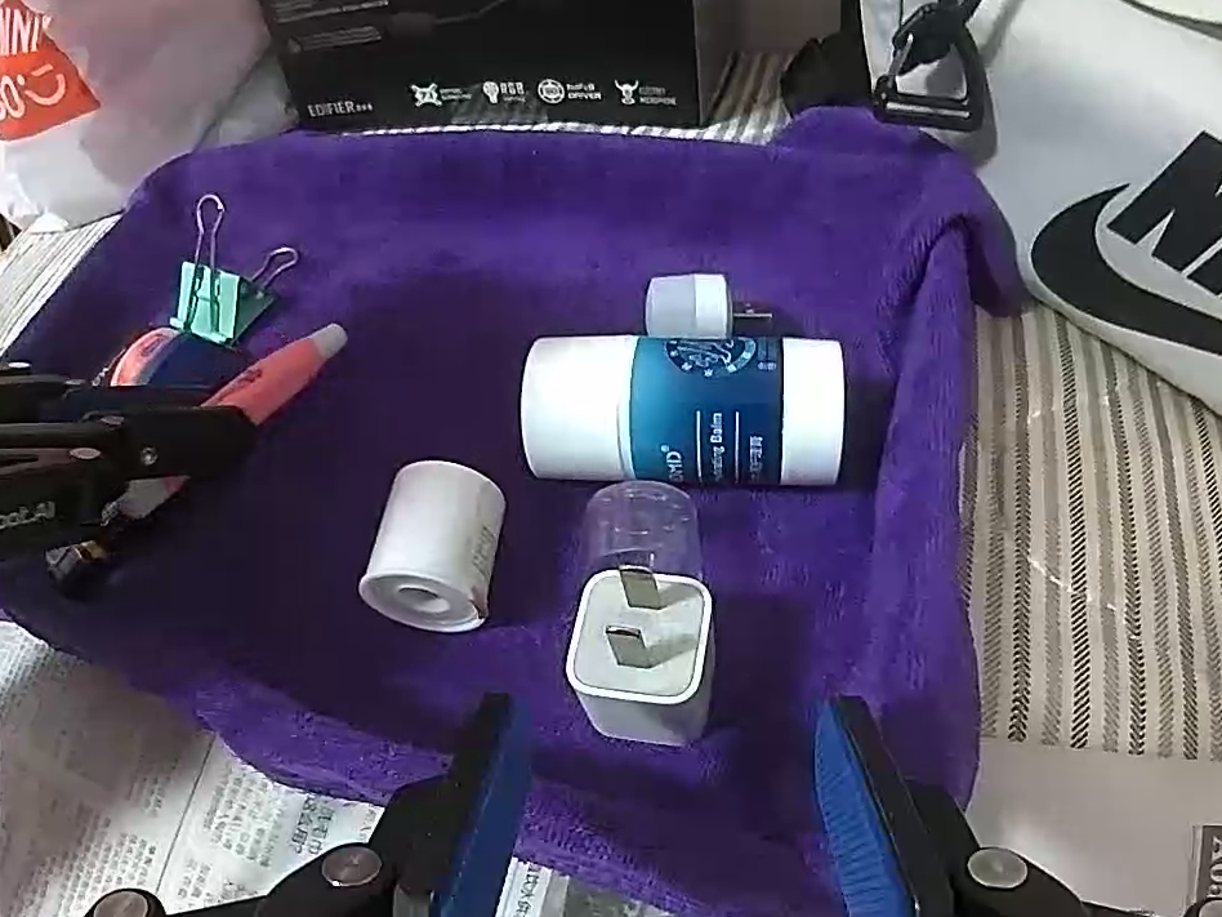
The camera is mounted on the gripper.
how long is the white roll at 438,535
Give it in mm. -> Around 40 millimeters.
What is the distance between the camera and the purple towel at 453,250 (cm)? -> Around 26.6 centimeters.
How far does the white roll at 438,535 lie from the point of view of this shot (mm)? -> Around 171 millimeters.
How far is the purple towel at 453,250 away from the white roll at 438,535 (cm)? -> Around 14.0 centimeters.
